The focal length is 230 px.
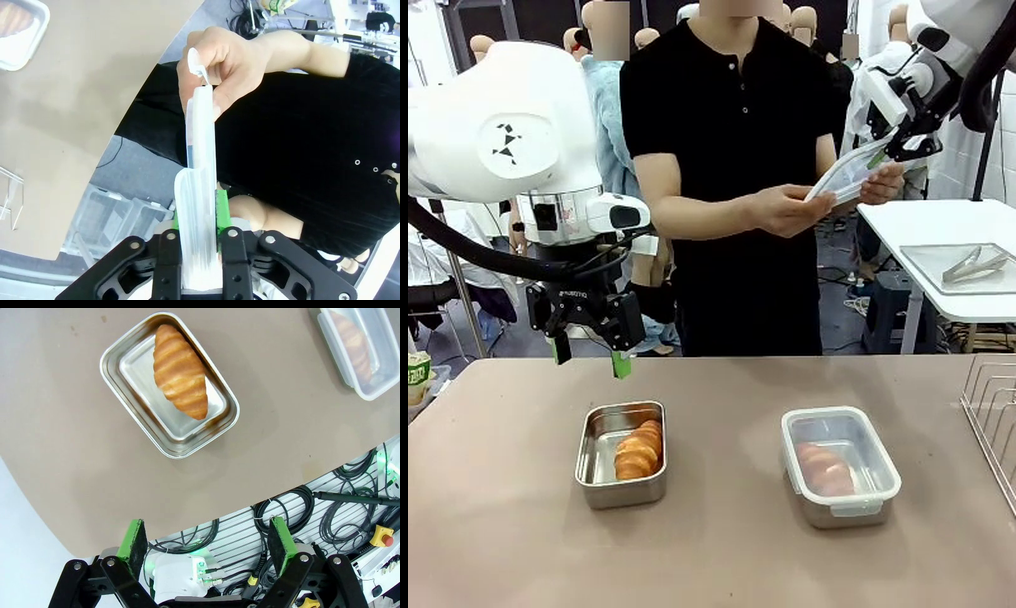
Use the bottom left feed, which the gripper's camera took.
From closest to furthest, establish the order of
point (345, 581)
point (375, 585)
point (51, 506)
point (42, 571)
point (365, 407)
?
point (345, 581), point (365, 407), point (51, 506), point (42, 571), point (375, 585)

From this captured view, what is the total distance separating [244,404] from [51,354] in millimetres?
339

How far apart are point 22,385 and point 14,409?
5.4cm

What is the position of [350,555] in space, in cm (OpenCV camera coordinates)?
(58.1, 36.6, 68.4)

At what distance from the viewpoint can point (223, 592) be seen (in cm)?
73.7

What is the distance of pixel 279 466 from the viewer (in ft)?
1.27

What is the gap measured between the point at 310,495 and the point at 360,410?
28.7 cm

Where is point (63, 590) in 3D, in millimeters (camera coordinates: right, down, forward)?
(-56, 53, 69)

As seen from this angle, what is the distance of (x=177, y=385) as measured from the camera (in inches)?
11.34

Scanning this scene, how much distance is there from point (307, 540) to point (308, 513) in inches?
5.12

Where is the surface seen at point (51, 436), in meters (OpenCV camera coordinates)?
(-0.277, -0.045, 0.358)

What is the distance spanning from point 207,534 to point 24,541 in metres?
0.56

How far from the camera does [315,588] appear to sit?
87mm

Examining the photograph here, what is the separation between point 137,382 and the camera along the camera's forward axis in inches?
12.81

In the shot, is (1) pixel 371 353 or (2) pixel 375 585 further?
(2) pixel 375 585

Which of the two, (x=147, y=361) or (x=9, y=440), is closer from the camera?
(x=147, y=361)

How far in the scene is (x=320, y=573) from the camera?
84 mm

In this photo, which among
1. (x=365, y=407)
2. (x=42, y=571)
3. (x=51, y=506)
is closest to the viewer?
(x=365, y=407)

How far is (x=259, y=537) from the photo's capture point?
62.8 cm

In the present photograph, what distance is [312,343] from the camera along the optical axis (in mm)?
299

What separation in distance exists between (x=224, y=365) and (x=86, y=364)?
0.22 metres

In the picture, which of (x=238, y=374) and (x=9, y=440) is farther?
(x=9, y=440)

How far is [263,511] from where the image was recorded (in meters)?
0.58
